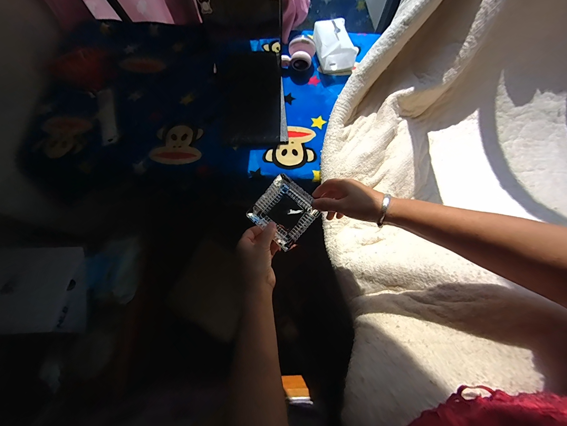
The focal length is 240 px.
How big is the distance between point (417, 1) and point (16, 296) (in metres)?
1.197

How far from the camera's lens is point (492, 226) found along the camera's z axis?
28.3cm

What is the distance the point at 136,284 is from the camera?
78.0 cm

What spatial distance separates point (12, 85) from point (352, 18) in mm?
1137

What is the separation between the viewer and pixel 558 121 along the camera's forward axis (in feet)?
2.360

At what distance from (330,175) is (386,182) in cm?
13.4

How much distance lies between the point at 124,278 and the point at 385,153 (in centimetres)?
83.8

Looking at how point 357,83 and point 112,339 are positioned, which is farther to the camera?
point 112,339

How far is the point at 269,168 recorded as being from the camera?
2.042ft

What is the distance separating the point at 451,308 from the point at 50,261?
925 mm

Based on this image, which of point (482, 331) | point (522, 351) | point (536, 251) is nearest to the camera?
point (536, 251)

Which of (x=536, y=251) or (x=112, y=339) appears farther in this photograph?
(x=112, y=339)

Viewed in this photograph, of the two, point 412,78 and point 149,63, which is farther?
point 149,63

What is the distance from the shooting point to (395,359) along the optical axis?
344mm

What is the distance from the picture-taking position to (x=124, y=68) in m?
0.713

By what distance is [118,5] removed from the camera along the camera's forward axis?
27.35 inches

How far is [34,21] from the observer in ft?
2.235

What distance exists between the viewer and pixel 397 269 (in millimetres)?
452

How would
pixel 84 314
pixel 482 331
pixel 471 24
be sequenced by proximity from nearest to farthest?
1. pixel 482 331
2. pixel 471 24
3. pixel 84 314

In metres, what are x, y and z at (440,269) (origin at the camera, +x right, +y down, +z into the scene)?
(0.263, 0.094, 0.408)

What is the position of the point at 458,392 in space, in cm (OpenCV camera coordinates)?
(19.5, 20.0, 27.1)

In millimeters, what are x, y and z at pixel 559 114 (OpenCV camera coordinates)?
(818, -290, 720)

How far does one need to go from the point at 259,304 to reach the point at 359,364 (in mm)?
176
